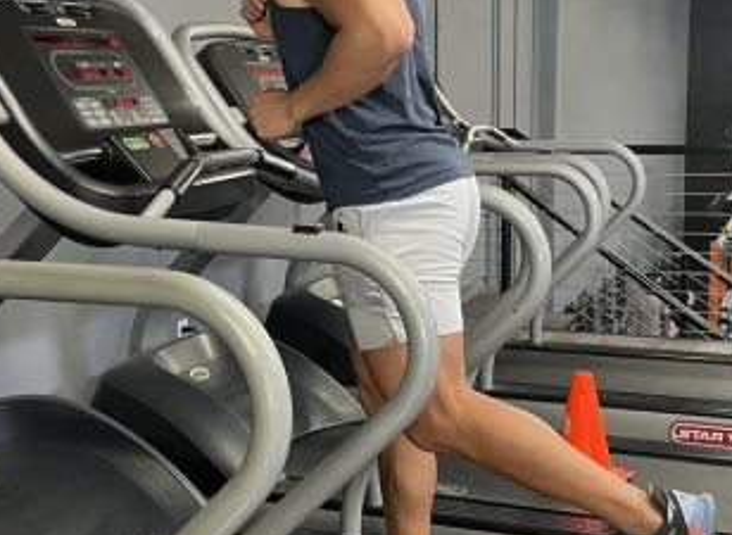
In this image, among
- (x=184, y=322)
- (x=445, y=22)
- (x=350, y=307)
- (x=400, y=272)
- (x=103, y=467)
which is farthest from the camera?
(x=445, y=22)

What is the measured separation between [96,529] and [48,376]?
43.7 inches

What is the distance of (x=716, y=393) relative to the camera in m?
3.79

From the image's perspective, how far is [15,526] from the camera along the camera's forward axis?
205 cm

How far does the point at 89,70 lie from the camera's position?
2.28 m

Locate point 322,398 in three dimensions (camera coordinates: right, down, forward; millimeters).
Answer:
(-129, 385, 3296)

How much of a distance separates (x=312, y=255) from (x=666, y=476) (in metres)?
1.74

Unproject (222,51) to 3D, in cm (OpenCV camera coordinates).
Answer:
(-39, -59, 306)

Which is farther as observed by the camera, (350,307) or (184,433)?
(184,433)

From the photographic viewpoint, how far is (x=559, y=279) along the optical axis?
2.98 metres

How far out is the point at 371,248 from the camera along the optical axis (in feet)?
5.24

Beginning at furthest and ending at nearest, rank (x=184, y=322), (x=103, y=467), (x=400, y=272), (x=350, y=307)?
(x=184, y=322) → (x=103, y=467) → (x=350, y=307) → (x=400, y=272)

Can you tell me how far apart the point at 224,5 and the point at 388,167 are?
2279 mm

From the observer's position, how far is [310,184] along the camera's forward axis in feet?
8.14

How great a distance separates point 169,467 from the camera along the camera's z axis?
2411mm

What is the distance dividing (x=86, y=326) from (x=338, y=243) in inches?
76.7

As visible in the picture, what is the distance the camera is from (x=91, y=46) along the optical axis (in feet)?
7.68

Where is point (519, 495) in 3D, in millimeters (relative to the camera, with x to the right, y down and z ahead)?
(396, 588, 2872)

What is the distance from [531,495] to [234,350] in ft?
5.44

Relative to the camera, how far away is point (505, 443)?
187 centimetres

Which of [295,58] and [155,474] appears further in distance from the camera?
[155,474]

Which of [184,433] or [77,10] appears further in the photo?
[184,433]

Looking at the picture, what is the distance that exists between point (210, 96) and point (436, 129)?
77cm
